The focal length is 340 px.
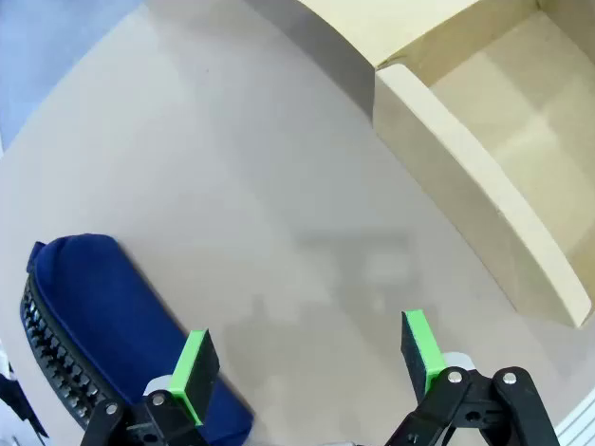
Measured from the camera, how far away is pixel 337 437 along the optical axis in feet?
0.768

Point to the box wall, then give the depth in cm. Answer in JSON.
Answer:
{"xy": [461, 185], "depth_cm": 18.1}

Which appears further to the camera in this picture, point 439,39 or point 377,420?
point 377,420

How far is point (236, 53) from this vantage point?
0.941 feet

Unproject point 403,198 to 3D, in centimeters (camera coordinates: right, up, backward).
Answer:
(8.0, 1.8, -24.9)

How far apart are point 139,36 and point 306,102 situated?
0.215 m

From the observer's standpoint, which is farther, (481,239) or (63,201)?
(63,201)

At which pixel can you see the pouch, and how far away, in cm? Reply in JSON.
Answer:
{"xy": [102, 319], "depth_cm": 20.7}

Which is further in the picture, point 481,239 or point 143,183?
point 143,183

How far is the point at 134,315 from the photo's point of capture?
0.744 feet

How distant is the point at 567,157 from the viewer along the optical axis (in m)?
0.228

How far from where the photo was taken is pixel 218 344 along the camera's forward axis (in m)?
0.258

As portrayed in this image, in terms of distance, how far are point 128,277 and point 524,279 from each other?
0.930ft

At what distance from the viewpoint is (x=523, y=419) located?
7.3 cm

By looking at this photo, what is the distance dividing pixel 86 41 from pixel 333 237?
38.2cm

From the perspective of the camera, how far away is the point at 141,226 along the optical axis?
280 millimetres

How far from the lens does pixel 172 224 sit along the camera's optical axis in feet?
0.902

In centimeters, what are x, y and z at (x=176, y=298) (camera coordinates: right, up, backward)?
(-10.0, -6.2, -26.7)

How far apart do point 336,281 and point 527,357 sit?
171mm
